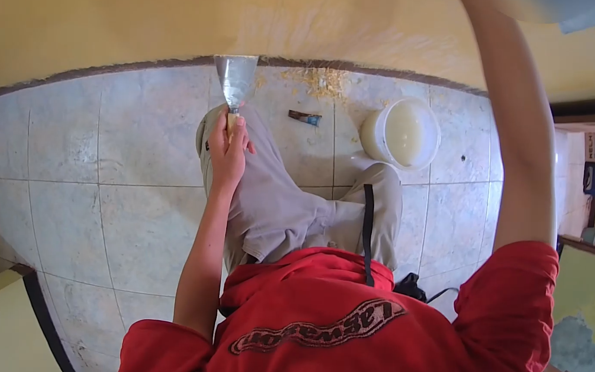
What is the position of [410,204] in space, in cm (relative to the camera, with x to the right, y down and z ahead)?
(42.4, 7.3, 93.7)

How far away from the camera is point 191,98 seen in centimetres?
74.7

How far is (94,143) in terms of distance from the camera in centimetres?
69.8

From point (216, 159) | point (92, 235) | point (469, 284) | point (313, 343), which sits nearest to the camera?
point (469, 284)

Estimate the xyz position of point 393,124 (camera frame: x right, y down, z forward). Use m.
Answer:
(0.281, -0.174, 0.726)

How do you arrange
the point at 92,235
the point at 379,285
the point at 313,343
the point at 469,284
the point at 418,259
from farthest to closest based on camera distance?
the point at 418,259 → the point at 92,235 → the point at 379,285 → the point at 313,343 → the point at 469,284

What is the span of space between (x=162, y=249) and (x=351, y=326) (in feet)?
2.33

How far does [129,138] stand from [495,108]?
2.983ft

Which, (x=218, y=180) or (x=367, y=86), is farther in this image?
(x=367, y=86)

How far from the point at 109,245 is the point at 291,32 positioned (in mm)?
886

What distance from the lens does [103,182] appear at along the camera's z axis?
72.2 centimetres

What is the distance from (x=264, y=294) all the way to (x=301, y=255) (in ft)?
0.44

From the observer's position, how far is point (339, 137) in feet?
2.76

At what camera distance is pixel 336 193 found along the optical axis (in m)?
0.87

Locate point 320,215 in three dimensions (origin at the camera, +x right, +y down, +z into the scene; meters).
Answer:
(0.053, 0.067, 0.599)

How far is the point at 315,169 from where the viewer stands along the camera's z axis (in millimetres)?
840

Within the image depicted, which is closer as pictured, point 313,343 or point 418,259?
point 313,343

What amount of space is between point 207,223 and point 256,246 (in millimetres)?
98

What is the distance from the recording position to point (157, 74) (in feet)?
2.35

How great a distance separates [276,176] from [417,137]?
0.48 metres

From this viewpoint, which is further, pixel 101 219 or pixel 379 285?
pixel 101 219

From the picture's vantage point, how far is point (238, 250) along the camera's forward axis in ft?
1.65

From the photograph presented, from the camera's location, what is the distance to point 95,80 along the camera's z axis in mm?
686
